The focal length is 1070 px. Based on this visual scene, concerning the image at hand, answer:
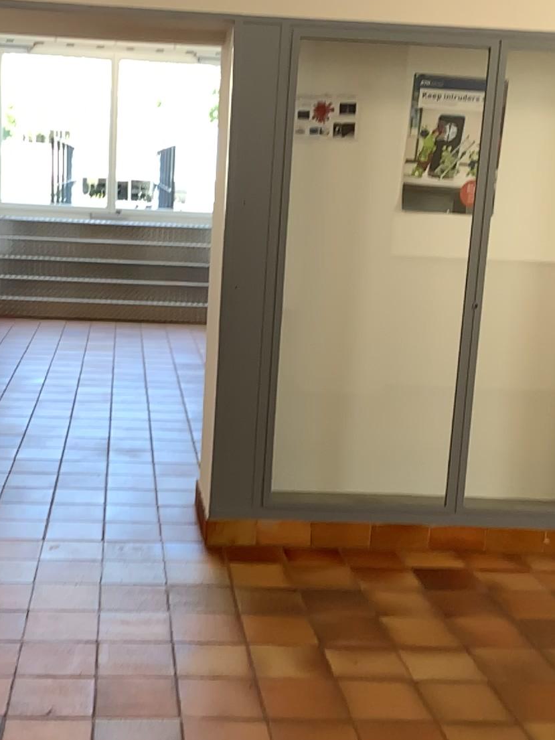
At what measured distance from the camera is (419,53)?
4.62 m

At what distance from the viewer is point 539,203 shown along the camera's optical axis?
4.89 m

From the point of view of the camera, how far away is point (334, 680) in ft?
11.4

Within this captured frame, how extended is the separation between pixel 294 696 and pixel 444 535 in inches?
65.2

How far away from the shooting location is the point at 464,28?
14.0 feet

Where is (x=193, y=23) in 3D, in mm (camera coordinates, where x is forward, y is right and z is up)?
(4314, -341, 1410)

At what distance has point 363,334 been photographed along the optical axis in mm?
4883

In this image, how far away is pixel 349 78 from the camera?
4.64m

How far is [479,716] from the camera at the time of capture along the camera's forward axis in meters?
3.32

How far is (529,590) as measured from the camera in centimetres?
435

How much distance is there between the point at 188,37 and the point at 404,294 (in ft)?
4.84

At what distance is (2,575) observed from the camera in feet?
13.5

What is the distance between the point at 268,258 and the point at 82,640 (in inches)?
67.4

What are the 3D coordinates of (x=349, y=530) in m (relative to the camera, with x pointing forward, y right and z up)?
(4.79, 0.31, -0.71)

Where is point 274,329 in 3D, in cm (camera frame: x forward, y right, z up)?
(465, -2, 18)

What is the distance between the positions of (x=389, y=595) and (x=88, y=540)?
4.29 ft
